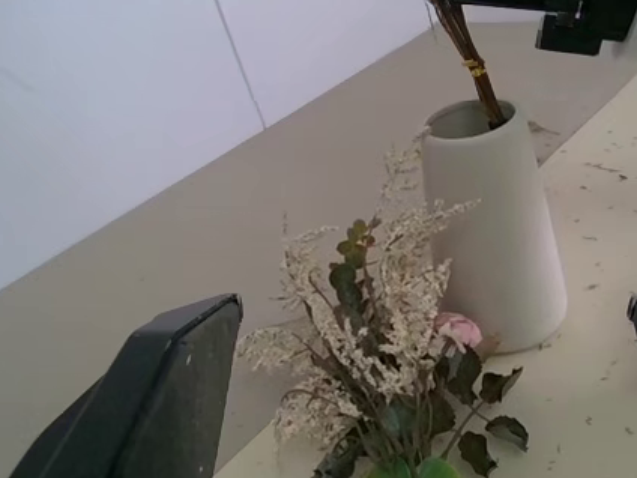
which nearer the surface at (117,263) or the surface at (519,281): the surface at (519,281)
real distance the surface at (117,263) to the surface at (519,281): 433 mm
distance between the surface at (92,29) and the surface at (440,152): 487 mm
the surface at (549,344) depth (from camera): 348 mm
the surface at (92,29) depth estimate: 644 mm
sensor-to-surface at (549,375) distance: 330 mm
